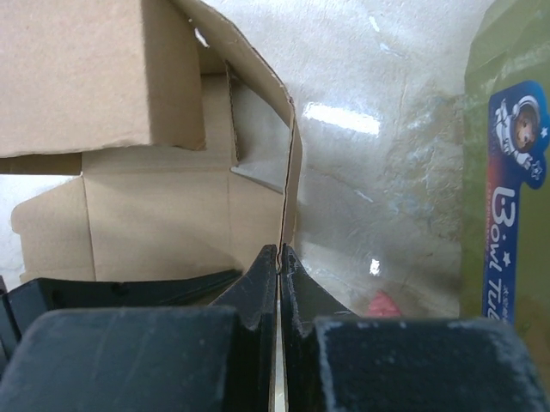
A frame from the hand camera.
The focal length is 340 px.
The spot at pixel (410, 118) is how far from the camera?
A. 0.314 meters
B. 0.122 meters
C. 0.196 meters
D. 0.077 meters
C
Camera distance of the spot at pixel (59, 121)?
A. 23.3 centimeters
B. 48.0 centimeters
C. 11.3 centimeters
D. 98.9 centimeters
C
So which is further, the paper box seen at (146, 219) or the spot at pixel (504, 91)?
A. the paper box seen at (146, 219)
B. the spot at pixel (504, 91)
A
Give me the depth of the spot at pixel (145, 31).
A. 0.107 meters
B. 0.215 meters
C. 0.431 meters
A
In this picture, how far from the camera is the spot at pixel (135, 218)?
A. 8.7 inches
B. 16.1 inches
A
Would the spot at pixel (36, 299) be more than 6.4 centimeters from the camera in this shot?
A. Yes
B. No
A
